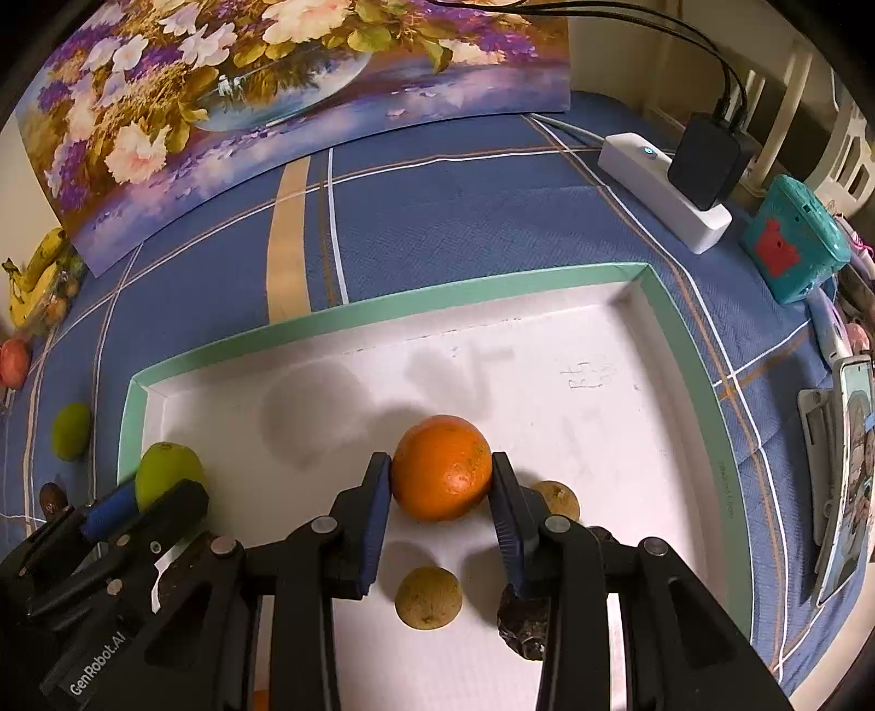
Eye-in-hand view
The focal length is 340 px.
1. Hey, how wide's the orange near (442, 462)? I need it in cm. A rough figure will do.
~3 centimetres
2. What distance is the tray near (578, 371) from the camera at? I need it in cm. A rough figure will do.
~15 centimetres
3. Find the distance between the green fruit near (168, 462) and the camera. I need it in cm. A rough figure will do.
~11 centimetres
